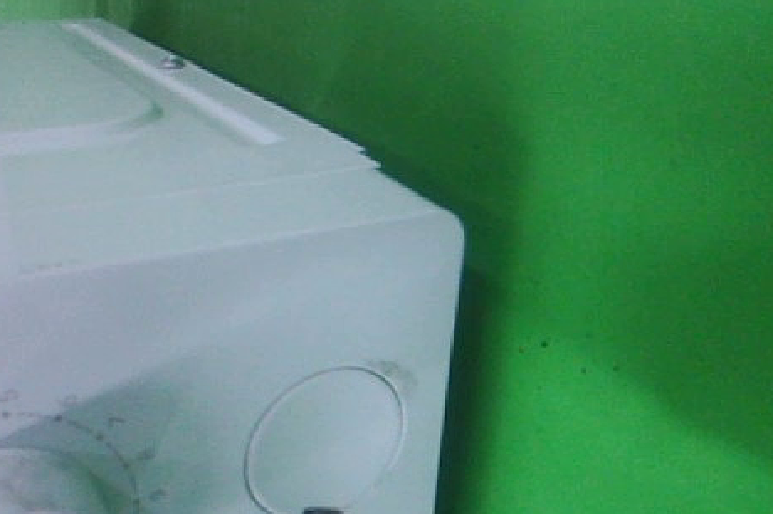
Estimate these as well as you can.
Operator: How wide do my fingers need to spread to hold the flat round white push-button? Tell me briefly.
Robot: My estimate is 1.3 inches.
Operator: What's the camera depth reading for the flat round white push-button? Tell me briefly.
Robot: That's 6.1 inches.
